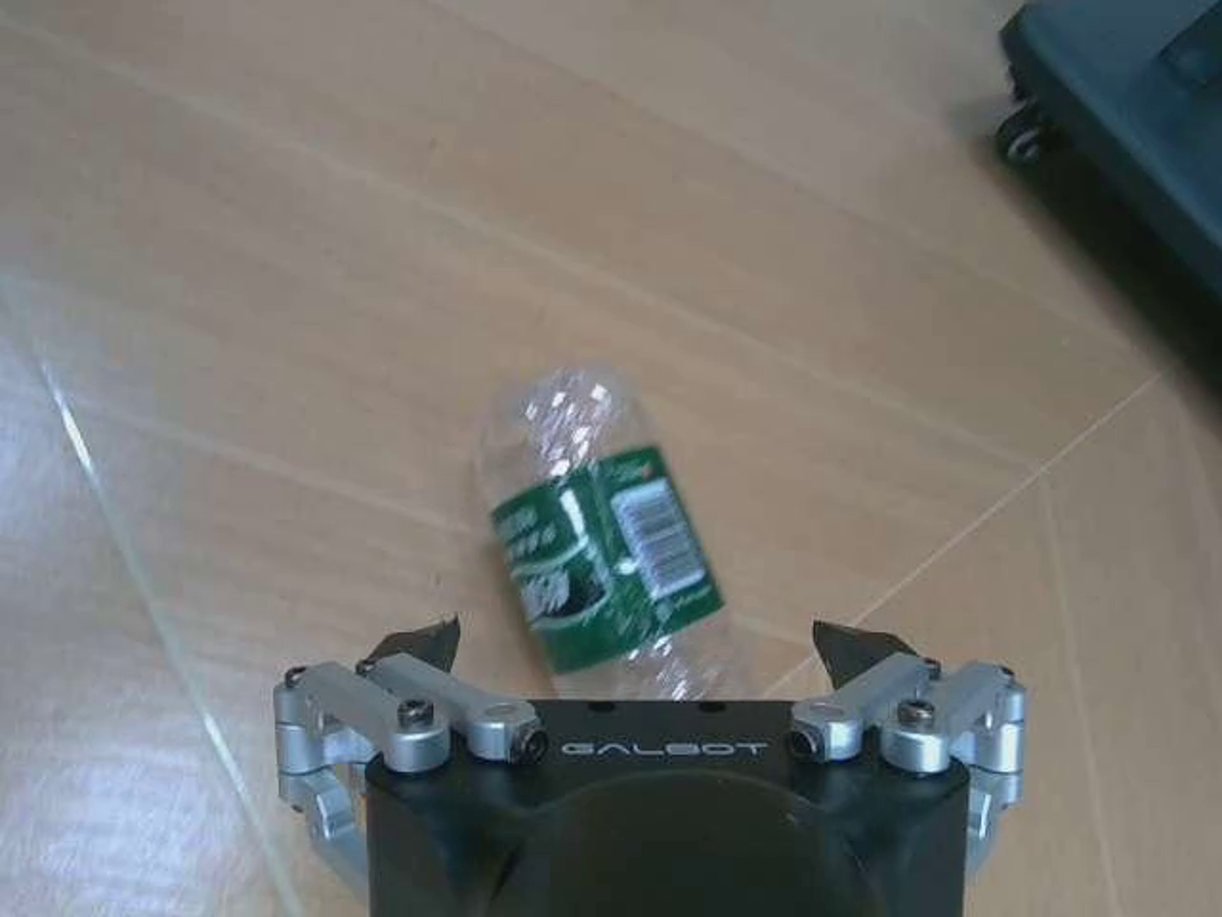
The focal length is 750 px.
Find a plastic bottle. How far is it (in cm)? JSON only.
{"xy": [604, 554], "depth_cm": 20.6}
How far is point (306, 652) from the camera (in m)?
0.221
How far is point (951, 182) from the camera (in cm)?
47.2
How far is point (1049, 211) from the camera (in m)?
0.494
